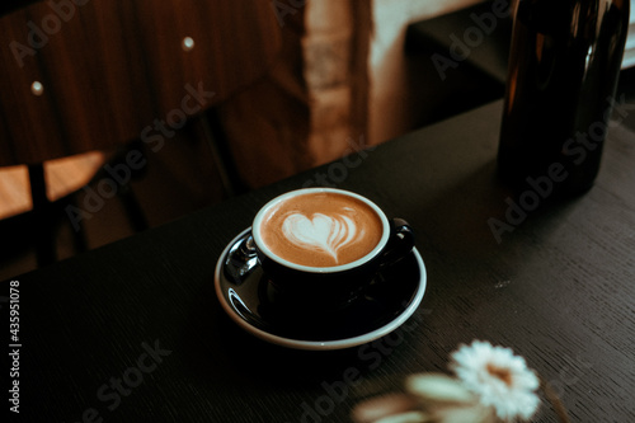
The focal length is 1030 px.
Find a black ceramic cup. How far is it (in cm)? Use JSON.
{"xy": [329, 277], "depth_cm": 65.1}
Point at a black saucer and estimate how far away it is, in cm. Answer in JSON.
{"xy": [324, 323], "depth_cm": 67.1}
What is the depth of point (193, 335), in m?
0.68
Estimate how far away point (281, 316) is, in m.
0.68
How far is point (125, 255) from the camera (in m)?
0.75
